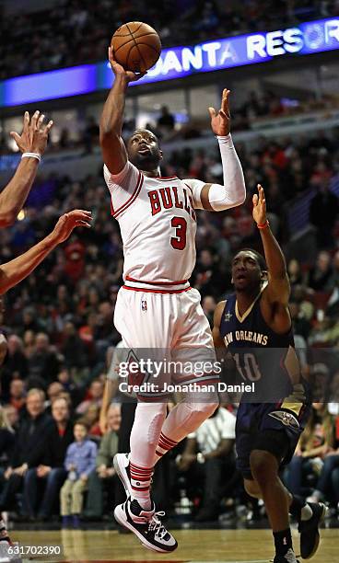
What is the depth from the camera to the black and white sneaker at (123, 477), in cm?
610.5
